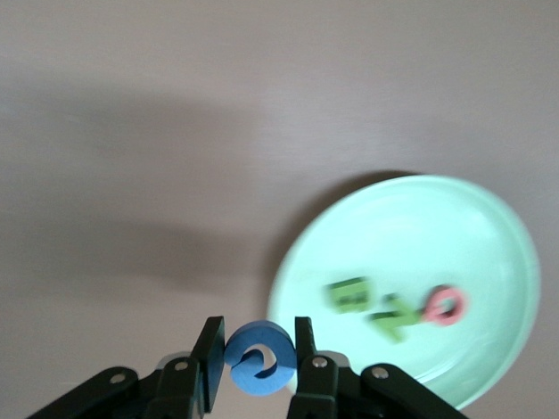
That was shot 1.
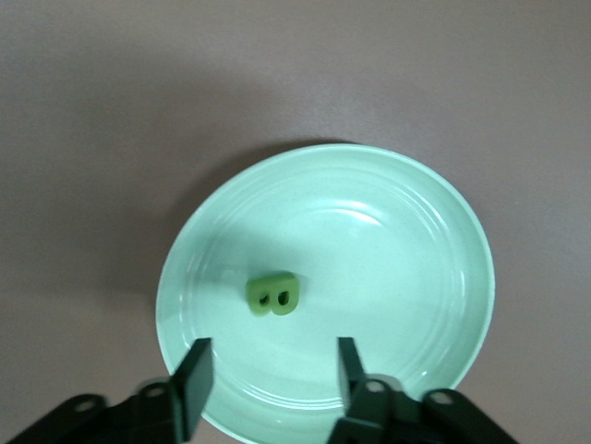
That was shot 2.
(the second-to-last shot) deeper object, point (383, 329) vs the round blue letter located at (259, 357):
point (383, 329)
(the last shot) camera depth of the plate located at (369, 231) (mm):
213
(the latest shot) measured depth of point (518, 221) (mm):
231
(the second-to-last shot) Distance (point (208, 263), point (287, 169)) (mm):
87
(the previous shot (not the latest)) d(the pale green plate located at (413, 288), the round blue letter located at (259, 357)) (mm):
163
